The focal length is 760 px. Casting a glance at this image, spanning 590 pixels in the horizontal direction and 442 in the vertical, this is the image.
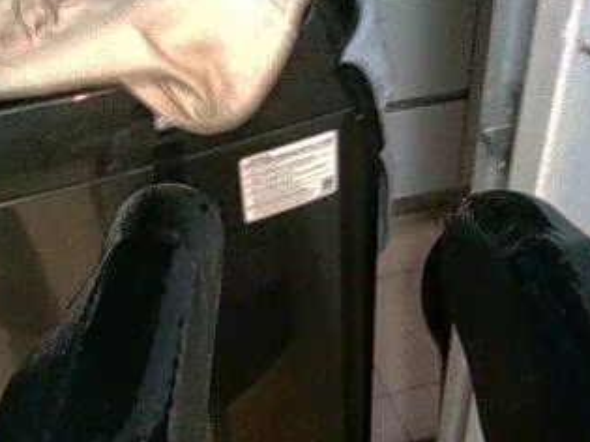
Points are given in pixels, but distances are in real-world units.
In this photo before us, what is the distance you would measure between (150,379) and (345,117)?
38.3cm

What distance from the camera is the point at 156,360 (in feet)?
0.21

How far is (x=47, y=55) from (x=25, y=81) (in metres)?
0.02

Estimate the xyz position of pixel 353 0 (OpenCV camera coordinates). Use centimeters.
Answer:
(3.4, -13.3, 44.8)

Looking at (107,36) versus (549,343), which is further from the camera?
(107,36)

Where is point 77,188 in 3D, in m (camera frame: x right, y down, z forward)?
(-0.116, -0.018, 0.397)

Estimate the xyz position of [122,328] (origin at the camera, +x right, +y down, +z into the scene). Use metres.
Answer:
(-0.015, 0.009, 0.067)

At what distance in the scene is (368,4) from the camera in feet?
1.48

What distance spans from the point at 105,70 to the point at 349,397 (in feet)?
1.16

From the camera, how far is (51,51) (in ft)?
1.19

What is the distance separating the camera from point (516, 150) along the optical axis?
40.2 cm

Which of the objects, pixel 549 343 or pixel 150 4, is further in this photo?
pixel 150 4

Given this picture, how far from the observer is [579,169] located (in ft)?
1.22

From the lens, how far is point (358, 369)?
596mm

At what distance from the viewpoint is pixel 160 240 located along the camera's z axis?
0.264ft

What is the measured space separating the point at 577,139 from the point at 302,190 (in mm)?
161

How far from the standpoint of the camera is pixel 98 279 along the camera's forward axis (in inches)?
2.93

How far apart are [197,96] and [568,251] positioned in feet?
1.05

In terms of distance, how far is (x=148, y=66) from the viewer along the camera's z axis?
36.8 centimetres
